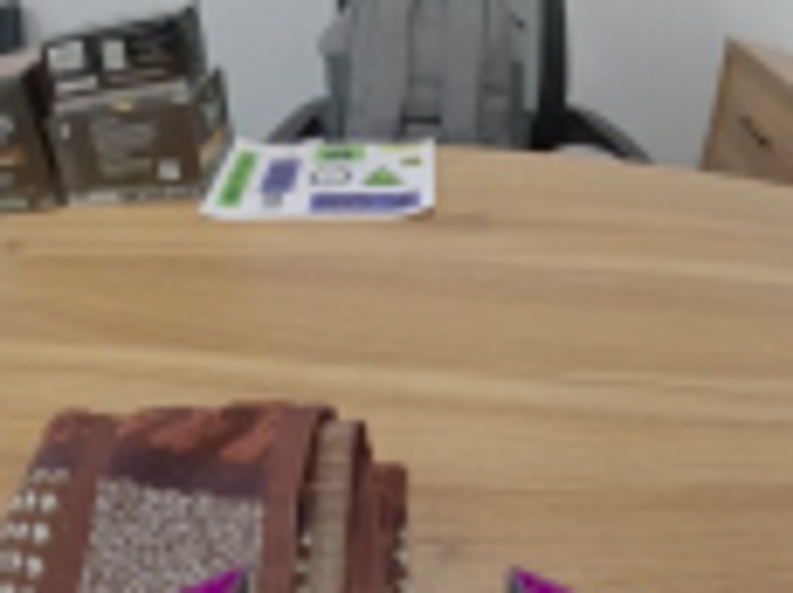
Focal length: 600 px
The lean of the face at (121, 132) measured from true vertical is 4 degrees.
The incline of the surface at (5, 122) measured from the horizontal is 88 degrees.
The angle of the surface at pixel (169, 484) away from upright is 73 degrees.
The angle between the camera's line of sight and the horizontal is 40 degrees.
